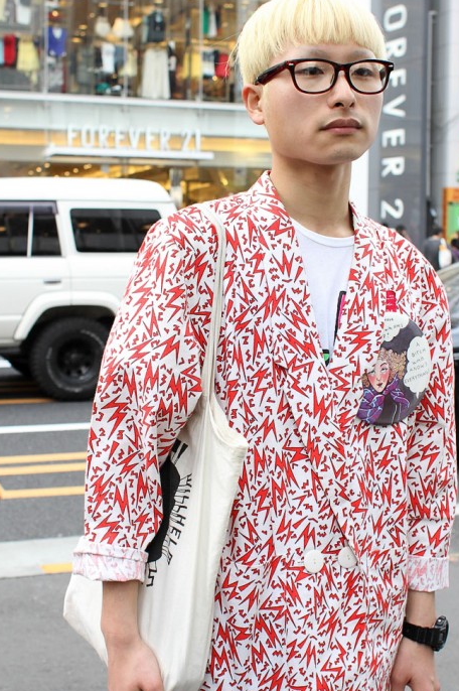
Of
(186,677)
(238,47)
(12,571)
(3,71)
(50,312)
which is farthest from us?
(3,71)

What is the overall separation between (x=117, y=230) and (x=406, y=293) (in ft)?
30.4

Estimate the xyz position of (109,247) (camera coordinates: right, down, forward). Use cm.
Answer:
(-128, -105, 1086)

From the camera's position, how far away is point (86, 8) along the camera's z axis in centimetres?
2232

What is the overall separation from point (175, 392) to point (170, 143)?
2197cm

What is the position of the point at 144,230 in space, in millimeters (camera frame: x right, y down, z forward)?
(-922, -1250, 11021)

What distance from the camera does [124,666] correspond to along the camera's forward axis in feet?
5.01

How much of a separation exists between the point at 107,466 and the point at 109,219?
9498 mm

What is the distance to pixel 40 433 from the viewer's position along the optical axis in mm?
8970

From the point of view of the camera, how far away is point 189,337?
5.09 ft

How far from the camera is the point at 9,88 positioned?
2160cm

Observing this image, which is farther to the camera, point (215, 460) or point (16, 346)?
point (16, 346)

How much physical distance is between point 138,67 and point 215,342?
22.2m

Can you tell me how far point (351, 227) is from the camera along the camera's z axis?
1818 mm

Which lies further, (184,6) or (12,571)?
(184,6)

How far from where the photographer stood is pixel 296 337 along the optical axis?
1.60 m

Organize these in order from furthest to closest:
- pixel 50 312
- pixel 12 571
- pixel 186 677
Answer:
pixel 50 312 > pixel 12 571 > pixel 186 677

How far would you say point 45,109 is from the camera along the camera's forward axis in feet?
71.5

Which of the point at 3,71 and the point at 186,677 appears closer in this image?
the point at 186,677

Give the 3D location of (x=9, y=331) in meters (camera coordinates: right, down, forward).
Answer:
(-2.25, -0.14, 10.46)

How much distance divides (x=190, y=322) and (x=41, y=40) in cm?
2167

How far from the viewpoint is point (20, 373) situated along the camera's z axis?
12.6 m

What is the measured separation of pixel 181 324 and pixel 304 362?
0.68 ft
